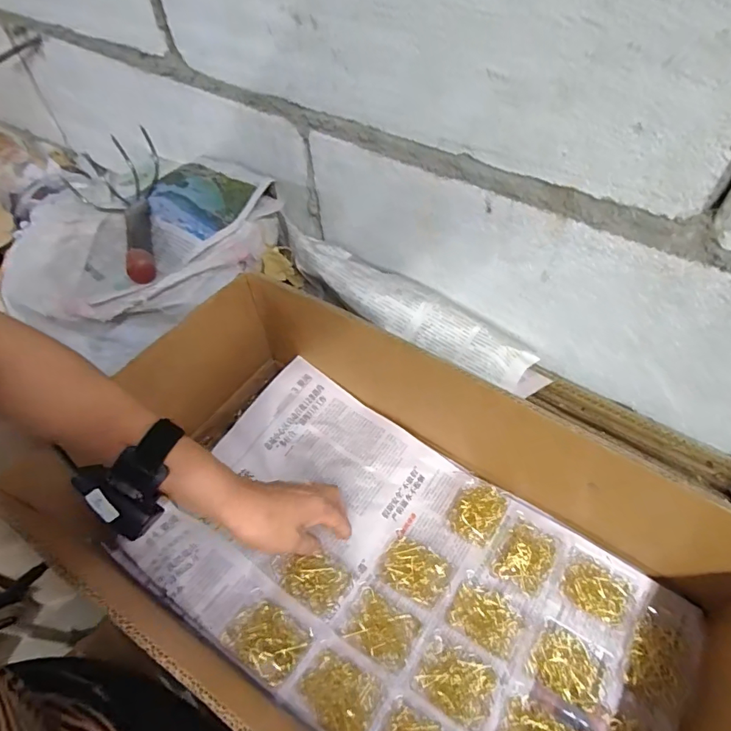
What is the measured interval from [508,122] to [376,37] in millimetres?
144

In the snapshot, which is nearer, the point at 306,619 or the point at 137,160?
the point at 306,619

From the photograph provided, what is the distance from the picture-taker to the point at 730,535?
0.356m

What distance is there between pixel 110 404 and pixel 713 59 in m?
0.467

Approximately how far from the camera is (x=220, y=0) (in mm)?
516

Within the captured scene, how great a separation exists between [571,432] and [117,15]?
0.711 m

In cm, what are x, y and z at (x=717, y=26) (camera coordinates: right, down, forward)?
(21.6, -20.4, 28.6)

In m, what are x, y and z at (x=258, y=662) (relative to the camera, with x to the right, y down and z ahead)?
(-0.098, 0.277, 0.405)

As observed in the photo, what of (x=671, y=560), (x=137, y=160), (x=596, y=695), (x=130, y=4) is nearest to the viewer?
(x=596, y=695)

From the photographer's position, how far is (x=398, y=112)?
467mm

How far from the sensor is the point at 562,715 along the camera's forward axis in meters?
0.371

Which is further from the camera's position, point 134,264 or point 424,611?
point 134,264

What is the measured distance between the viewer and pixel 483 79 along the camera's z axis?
1.310ft

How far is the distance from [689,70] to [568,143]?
0.090 m

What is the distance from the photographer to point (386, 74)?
17.84 inches

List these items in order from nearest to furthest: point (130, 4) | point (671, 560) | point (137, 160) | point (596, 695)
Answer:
point (596, 695) → point (671, 560) → point (130, 4) → point (137, 160)

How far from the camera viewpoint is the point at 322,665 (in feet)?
1.332

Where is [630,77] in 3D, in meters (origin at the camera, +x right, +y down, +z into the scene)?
(0.187, -0.199, 0.329)

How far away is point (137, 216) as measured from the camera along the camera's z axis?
2.037 ft

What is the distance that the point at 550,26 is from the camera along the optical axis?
34.3 cm

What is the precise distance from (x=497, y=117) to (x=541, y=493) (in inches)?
14.67

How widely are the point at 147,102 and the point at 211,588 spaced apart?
26.37 inches

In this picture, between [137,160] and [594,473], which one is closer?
[594,473]
